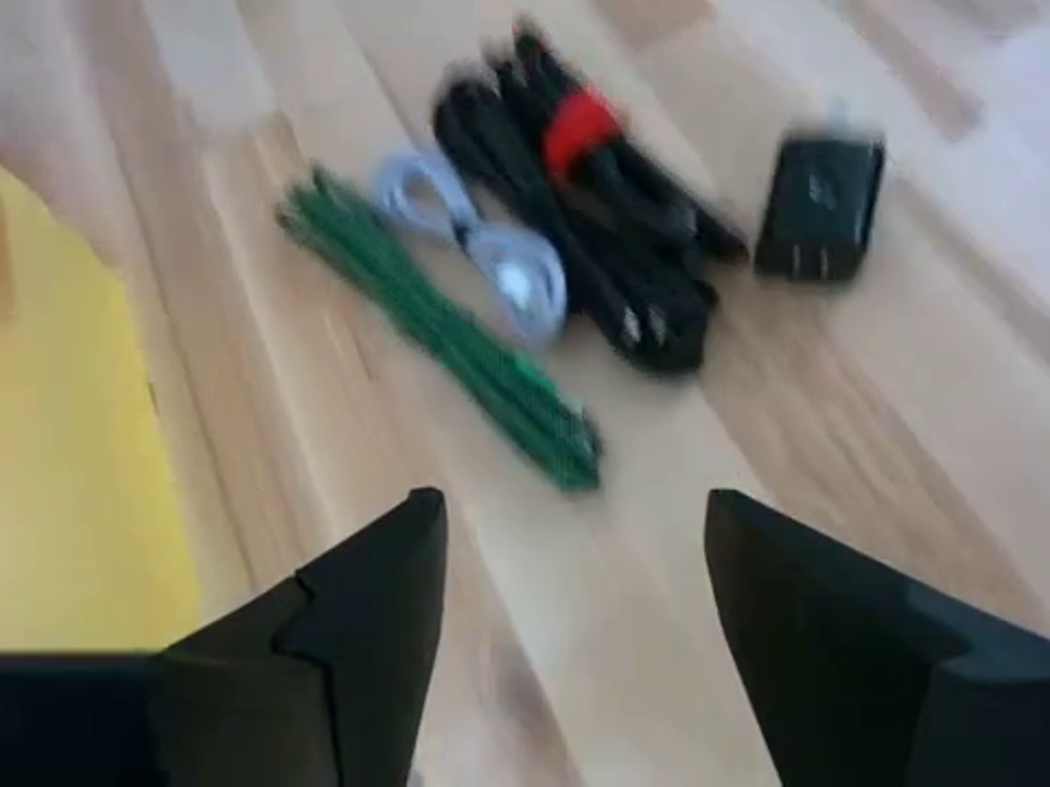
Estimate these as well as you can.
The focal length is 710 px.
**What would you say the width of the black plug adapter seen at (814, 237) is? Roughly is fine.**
3 centimeters.

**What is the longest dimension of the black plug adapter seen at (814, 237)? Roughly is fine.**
5 centimeters.

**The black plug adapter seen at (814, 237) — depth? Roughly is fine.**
21 centimeters.

